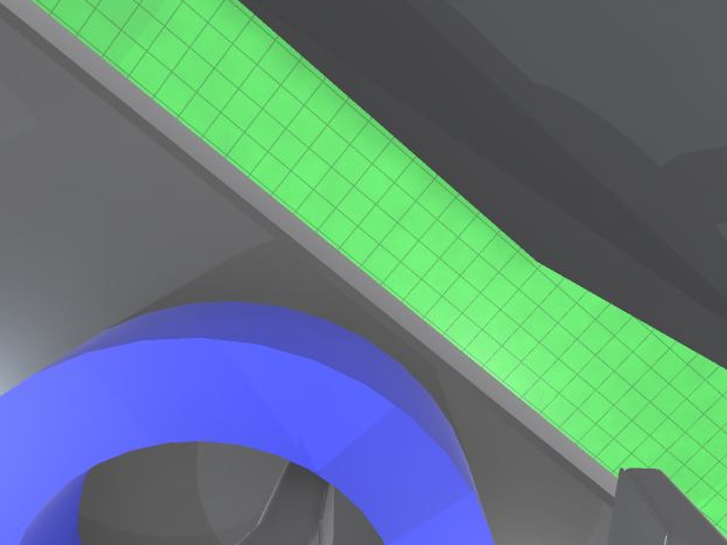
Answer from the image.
Out of pixel (680, 223) and pixel (584, 5), which one is the farther away? Return JSON.
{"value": "pixel (680, 223)"}

Camera-to-pixel (655, 82) range (meters)? Return JSON.
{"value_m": 0.107}

Can you estimate how far pixel (666, 254) is from pixel (66, 145) (meters)? Return JSON.
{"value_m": 0.220}

closer one? pixel (66, 145) / pixel (404, 100)
Return JSON.
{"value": "pixel (66, 145)"}

Guess how far pixel (666, 254) is from the lens. Report lengths in meters. Return JSON.
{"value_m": 0.213}

How far away does pixel (638, 84) sit from the point where this was shot (meters)? Return JSON.
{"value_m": 0.113}

